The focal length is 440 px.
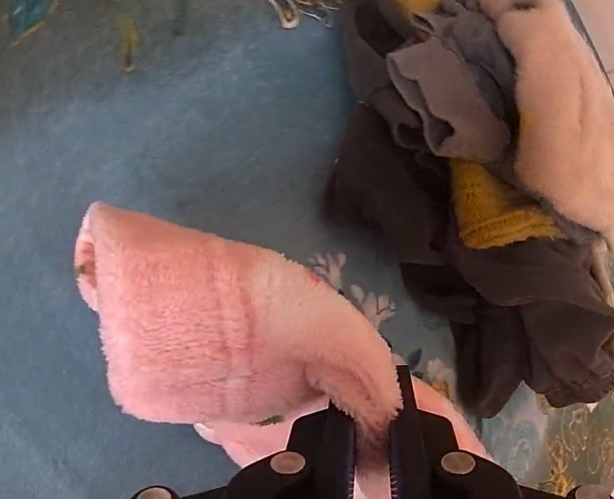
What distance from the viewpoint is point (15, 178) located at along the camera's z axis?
0.22m

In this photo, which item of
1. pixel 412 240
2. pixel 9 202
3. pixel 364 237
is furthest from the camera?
pixel 364 237

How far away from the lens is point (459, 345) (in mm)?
391

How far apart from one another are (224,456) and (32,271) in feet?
0.54

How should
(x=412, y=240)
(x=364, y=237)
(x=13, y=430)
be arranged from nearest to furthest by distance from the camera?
(x=13, y=430) < (x=412, y=240) < (x=364, y=237)

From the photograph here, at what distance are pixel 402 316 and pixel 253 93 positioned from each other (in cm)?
22.4

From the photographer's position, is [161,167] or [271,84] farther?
[271,84]

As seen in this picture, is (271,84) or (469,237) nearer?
(469,237)

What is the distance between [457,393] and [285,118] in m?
0.29

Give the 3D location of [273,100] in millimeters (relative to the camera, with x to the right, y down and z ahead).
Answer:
(-29, -119, 333)

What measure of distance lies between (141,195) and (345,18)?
26.0cm

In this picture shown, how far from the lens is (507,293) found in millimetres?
308

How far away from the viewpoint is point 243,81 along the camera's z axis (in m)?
0.32

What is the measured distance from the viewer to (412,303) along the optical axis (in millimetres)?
376

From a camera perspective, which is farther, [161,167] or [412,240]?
[412,240]

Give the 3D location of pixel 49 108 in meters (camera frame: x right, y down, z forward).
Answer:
(-0.169, -0.090, 0.235)

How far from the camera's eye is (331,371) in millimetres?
96

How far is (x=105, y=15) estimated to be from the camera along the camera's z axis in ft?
0.86

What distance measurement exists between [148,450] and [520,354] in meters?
0.33

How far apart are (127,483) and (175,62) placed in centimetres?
28.4

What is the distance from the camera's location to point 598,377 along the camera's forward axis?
33.2cm

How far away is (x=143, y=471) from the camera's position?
8.92 inches

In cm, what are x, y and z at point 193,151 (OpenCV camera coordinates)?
(-7.9, -6.7, 28.9)
